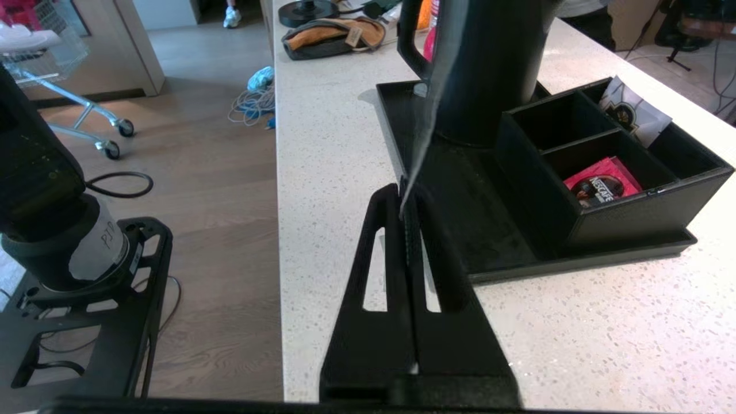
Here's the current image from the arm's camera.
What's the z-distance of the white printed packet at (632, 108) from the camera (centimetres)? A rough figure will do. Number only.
37
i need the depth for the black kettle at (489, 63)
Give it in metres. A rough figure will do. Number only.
0.41
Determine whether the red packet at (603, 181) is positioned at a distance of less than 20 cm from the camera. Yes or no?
no
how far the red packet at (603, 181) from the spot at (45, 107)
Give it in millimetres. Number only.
2984
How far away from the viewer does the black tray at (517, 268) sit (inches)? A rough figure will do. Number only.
13
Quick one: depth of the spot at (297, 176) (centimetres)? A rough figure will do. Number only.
46
